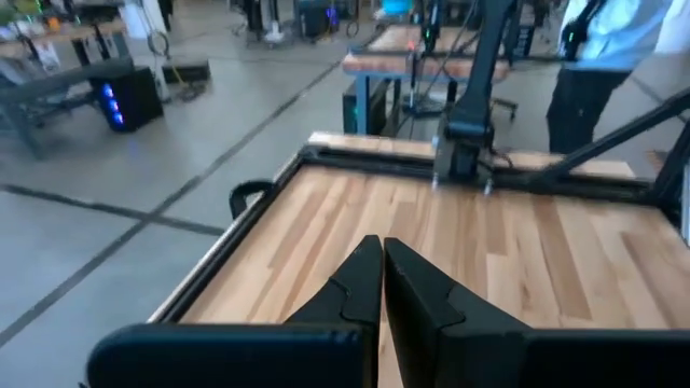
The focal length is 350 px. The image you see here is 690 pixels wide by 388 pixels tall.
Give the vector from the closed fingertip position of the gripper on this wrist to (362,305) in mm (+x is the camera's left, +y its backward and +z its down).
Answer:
(7, 45, 1)

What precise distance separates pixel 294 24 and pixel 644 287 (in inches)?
240.72

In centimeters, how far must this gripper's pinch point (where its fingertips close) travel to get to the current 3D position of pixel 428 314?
4.7

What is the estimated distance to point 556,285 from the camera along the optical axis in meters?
0.513

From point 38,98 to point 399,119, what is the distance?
3.087 meters

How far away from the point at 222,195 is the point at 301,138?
955mm

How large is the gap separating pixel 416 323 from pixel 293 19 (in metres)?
6.381

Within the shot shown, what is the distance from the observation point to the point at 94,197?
2.377m

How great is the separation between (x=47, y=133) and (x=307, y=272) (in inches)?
157.35

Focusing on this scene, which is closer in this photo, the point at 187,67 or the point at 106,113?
the point at 106,113

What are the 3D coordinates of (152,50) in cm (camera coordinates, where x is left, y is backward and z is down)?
(238.4, -423.4, -179.9)

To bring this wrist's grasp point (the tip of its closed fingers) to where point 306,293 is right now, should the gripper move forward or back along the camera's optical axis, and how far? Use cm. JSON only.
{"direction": "forward", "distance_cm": 40.6}

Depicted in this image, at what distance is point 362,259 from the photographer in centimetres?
8.8

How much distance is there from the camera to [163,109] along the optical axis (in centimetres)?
377.4

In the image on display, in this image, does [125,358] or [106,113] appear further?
[106,113]

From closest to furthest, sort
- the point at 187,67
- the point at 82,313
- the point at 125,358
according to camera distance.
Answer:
the point at 125,358 → the point at 82,313 → the point at 187,67

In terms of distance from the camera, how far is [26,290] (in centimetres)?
169.2

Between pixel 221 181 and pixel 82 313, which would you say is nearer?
pixel 82 313

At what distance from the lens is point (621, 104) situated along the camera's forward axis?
129.47 inches

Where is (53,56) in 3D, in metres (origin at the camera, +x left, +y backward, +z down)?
(2.755, -3.238, -1.317)

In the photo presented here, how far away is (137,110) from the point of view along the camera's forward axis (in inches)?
133.06

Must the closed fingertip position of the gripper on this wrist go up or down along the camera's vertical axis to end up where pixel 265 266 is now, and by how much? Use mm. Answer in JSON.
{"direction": "down", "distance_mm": 94}

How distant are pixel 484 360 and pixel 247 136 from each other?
128.42 inches

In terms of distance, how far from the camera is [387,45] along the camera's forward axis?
192.9cm

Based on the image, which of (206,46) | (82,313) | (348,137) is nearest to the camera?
(348,137)

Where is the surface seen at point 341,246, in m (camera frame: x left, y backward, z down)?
(0.010, -0.598, 0.084)

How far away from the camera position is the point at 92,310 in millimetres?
1577
